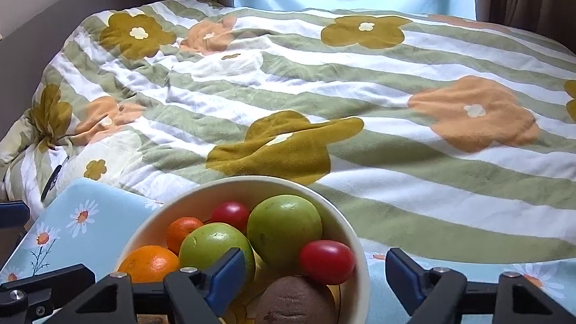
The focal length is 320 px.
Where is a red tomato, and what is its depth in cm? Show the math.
Position in the image: (326, 262)
Opposite edges: (301, 249), (352, 272)
Apparent size = sqrt((352 - 301)^2 + (272 - 249)^2) = 56 px
Actual size: about 3.5 cm
Depth = focal length * actual size / apparent size = 320 * 3.5 / 56 = 20.0 cm
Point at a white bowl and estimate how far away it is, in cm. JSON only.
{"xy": [247, 190], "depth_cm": 26.7}
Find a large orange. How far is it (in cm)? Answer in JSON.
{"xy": [146, 264], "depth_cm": 20.3}
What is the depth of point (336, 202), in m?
0.506
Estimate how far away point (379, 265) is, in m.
0.244
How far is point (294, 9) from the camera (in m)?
1.388
